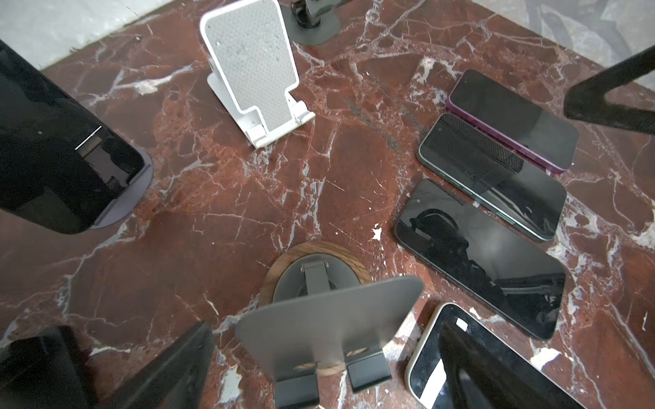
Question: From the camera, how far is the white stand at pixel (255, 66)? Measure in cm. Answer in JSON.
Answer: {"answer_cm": 19.3}

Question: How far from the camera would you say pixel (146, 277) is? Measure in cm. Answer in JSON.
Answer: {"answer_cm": 18.5}

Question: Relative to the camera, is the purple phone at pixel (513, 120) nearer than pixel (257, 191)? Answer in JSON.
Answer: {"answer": false}

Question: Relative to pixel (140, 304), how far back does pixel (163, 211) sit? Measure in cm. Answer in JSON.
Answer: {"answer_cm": 2.8}

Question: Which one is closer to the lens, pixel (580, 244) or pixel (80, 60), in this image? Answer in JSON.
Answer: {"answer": "pixel (580, 244)"}

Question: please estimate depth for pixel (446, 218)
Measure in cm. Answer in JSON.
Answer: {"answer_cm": 21.4}

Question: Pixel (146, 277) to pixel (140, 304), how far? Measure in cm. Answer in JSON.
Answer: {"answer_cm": 1.9}

